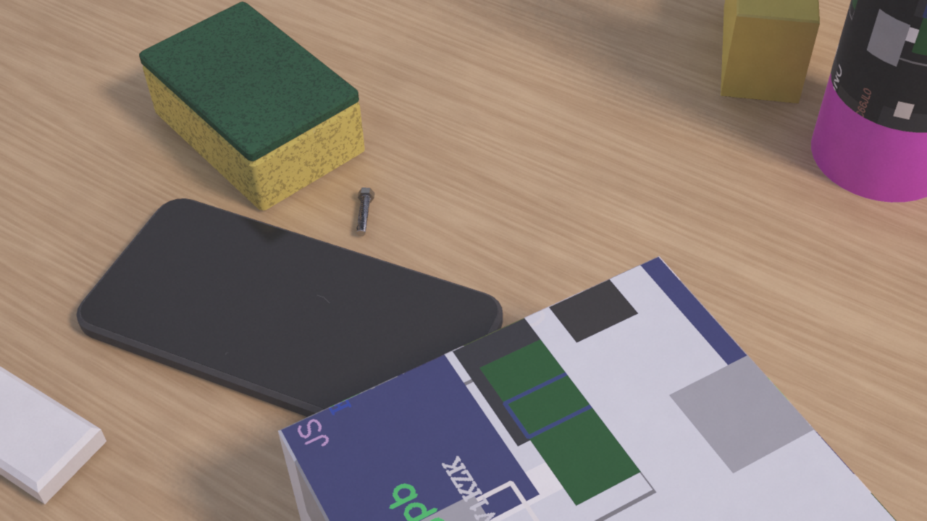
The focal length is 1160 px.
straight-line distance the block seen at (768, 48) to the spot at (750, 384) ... 0.207 m
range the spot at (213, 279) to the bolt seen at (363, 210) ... 0.070 m
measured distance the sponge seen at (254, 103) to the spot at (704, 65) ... 0.214 m
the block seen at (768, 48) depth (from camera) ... 0.509 m
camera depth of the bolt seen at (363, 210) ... 0.484 m
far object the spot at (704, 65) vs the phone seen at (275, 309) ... the spot at (704, 65)
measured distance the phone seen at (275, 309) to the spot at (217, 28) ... 0.146 m
